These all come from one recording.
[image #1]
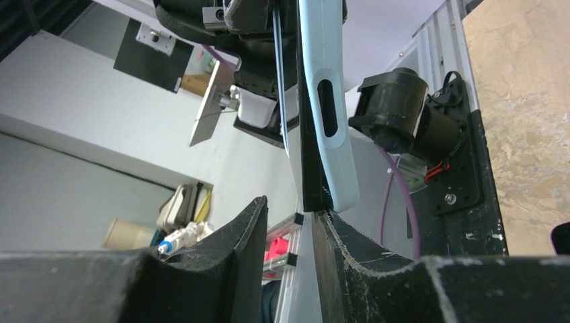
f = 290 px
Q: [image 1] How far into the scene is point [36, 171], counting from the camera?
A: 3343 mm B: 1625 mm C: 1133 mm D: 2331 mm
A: D
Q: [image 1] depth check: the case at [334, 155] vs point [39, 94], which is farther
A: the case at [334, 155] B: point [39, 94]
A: B
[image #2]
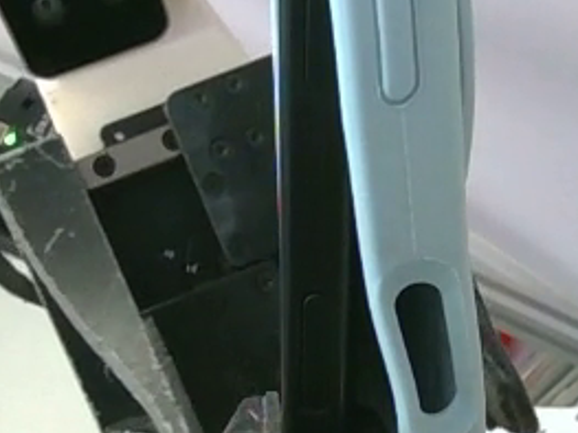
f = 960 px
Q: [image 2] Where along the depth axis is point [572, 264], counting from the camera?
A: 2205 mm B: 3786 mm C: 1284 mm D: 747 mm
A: D
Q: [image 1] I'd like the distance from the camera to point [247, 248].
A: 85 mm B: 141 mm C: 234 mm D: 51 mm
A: A
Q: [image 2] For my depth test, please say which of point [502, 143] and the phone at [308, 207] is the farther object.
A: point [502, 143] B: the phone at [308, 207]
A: A
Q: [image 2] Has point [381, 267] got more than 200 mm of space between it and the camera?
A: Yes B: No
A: B
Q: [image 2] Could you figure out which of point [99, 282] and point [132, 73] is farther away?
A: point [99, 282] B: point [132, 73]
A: B
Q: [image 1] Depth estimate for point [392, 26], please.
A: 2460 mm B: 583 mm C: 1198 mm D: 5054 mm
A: B
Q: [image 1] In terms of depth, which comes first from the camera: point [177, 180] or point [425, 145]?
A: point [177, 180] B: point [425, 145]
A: B
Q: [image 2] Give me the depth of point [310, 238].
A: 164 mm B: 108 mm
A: B
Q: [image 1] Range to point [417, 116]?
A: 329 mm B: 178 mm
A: A
